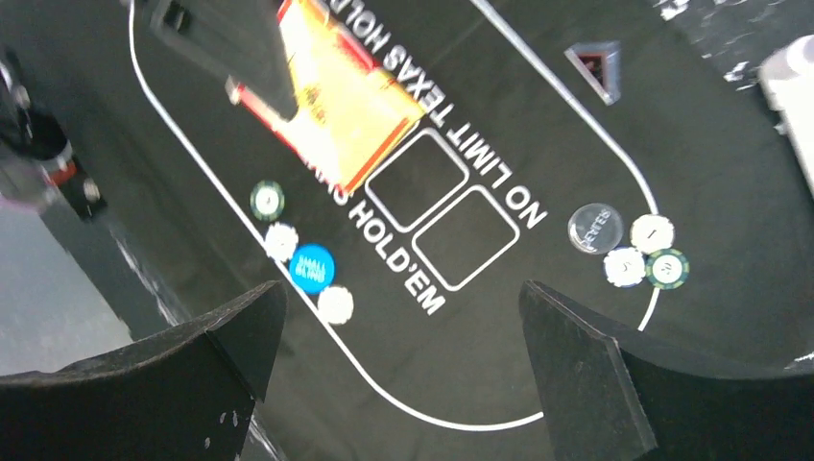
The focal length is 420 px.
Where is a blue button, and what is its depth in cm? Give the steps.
Position in the image: (312, 269)
Endpoints: (295, 251), (328, 284)
Apparent span = √((328 - 295)² + (284 - 251)²) = 47 px
Real span ≈ 5.1 cm
Depth = focal length × real span / apparent span = 420 × 5.1 / 47 = 45.6 cm
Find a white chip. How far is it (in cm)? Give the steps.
Position in the image: (334, 302)
Endpoints: (335, 285), (335, 324)
Apparent span = 324 - 285 = 39 px
Real span ≈ 4.1 cm
Depth = focal length × real span / apparent span = 420 × 4.1 / 39 = 44.2 cm
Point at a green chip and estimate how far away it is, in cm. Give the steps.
Position in the image: (668, 264)
Endpoints: (646, 269), (688, 269)
Apparent span = 688 - 646 = 42 px
Real span ≈ 3.9 cm
Depth = focal length × real span / apparent span = 420 × 3.9 / 42 = 39.0 cm
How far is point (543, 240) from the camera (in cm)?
41.8
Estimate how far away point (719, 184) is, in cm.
39.7
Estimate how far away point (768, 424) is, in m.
0.051
